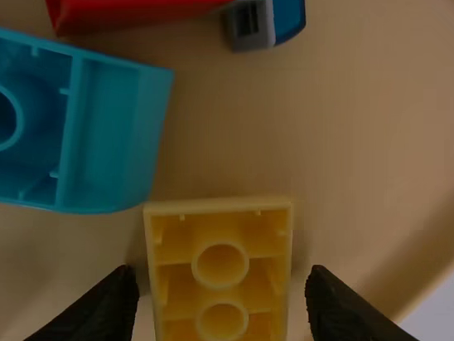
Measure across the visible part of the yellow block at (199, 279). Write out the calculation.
Actual size ≈ 3.4 cm
Endpoints: (150, 279), (290, 279)
Apparent size = 290 - 150 = 140 px
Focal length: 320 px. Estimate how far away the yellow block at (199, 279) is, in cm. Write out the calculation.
Distance = focal length × actual size / apparent size = 320 × 3.4 / 140 = 7.8 cm
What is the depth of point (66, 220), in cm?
8.8
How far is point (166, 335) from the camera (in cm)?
8.2
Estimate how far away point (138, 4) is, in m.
0.053
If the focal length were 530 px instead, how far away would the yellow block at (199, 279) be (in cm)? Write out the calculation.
Distance = focal length × actual size / apparent size = 530 × 3.4 / 140 = 12.9 cm
